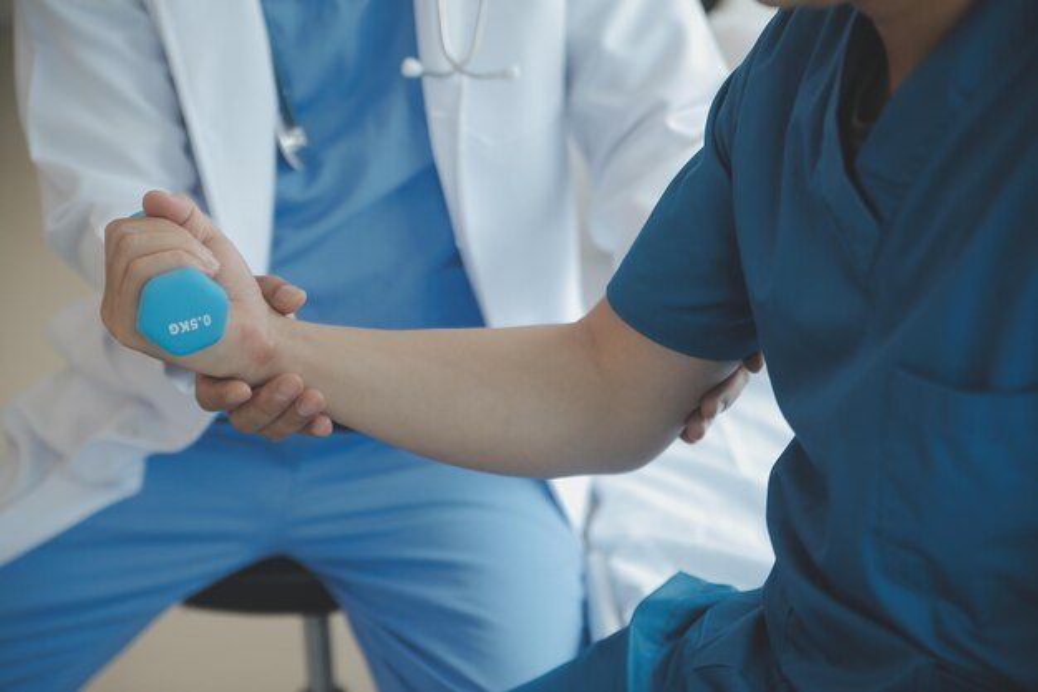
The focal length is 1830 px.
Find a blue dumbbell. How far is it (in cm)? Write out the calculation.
Pixel: (183, 311)
Opposite edges: (141, 291), (223, 331)
Size in pixels = sqrt((223 - 141)**2 + (331 - 291)**2) = 91 px
Physical size ~ 5.5 cm
Distance = focal length * physical size / size in pixels = 1830 * 5.5 / 91 = 110.6 cm
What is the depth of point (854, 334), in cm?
95.8
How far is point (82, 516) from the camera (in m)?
1.390
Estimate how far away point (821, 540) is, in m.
0.995
